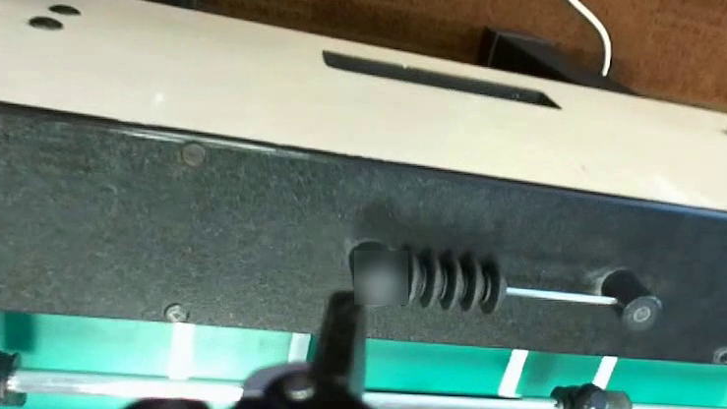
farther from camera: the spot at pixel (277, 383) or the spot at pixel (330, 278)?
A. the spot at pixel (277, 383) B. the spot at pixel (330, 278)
B.
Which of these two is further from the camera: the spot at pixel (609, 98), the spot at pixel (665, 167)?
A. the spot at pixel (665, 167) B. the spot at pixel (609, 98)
B.
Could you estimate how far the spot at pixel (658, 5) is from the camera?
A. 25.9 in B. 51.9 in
B.
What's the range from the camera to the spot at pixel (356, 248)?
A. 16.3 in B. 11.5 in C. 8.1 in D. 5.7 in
A.
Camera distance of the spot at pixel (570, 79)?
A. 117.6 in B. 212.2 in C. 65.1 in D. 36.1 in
D.
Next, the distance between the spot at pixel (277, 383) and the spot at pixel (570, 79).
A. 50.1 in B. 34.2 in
B.
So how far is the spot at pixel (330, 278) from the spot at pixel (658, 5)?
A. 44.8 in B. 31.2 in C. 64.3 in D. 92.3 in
A.
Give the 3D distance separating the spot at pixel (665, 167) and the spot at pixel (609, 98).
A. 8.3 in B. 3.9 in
A.
